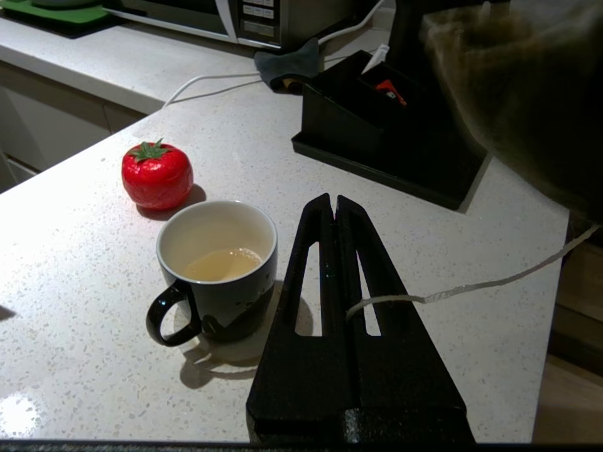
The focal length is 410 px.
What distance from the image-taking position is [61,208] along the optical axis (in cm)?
47.0

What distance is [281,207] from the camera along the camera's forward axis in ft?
1.60

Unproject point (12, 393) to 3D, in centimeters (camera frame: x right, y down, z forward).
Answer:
(-22.4, 13.0, 30.9)

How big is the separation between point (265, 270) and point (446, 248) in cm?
23.6

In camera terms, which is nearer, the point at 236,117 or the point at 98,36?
the point at 236,117

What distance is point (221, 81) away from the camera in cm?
73.0

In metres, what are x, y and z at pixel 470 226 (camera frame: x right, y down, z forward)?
(0.196, 0.001, 0.475)

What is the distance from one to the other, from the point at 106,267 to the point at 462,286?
358 millimetres

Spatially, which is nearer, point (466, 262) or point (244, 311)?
point (244, 311)

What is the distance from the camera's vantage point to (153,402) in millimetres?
309

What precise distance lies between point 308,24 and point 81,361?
721 mm

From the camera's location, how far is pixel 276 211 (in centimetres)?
48.2

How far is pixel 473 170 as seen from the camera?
546mm

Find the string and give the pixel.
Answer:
(460, 288)

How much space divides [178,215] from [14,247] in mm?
224

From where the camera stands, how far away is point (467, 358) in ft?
1.14

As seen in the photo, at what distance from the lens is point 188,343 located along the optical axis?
1.139 feet
